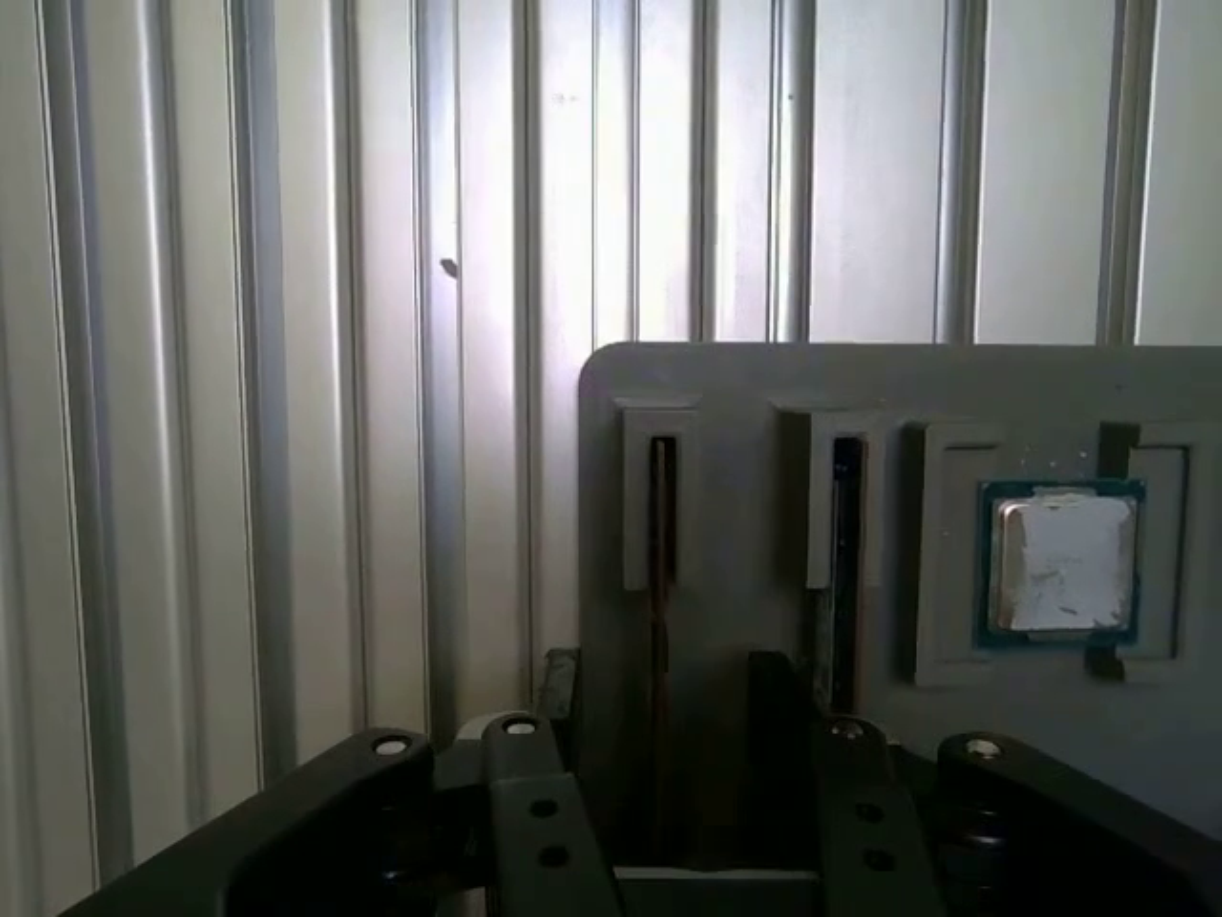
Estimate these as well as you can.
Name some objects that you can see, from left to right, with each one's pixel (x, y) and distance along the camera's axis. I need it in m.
1. gray plastic tray: [753, 428], 0.166 m
2. CPU processor chip: [1058, 564], 0.161 m

